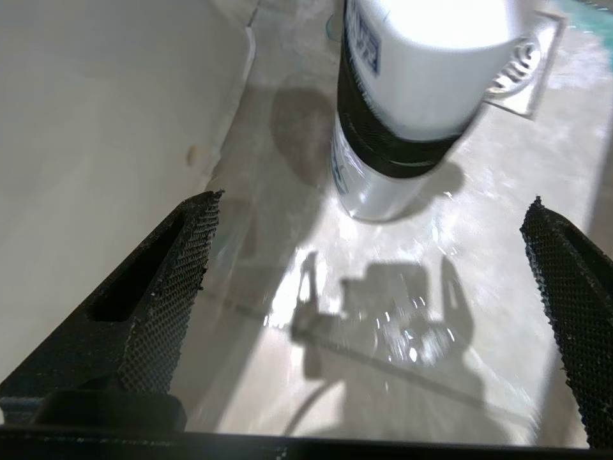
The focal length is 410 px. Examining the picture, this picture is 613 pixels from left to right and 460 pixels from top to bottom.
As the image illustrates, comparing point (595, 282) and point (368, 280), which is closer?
point (595, 282)

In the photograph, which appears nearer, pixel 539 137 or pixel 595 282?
pixel 595 282

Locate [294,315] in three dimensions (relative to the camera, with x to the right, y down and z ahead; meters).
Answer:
(-0.010, 0.070, 0.339)

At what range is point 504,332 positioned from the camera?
1.105 ft

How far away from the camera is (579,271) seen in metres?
0.09

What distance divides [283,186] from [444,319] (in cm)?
18.2

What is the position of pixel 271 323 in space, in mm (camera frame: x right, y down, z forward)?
(-28, 76, 336)

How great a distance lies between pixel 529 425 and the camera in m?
0.32

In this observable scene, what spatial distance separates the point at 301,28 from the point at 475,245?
259 millimetres

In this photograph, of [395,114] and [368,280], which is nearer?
[395,114]

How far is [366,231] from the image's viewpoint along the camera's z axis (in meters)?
0.36

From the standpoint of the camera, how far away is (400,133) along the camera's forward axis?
17.2 cm

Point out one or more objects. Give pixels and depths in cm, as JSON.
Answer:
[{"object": "white container", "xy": [407, 103], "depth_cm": 15.1}]

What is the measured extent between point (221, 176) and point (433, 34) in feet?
0.92

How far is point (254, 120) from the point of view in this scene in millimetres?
386

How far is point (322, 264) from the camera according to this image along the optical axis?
1.157 ft

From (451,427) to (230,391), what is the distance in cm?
17.5

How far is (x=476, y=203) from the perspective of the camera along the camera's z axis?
14.33 inches
